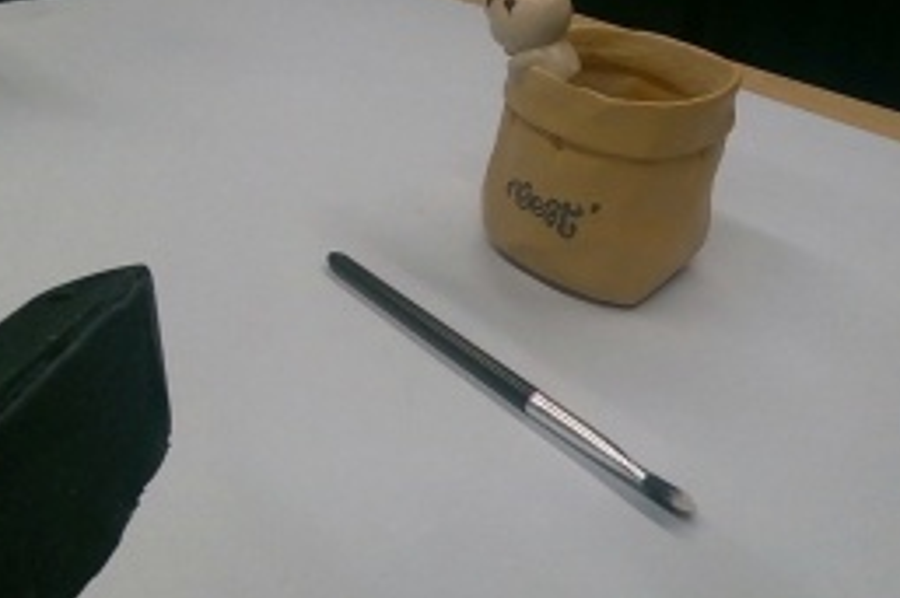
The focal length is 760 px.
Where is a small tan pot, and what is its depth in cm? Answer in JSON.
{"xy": [597, 190], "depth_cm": 24.5}
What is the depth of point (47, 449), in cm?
6.5
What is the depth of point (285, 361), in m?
0.24
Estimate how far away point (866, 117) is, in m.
0.47
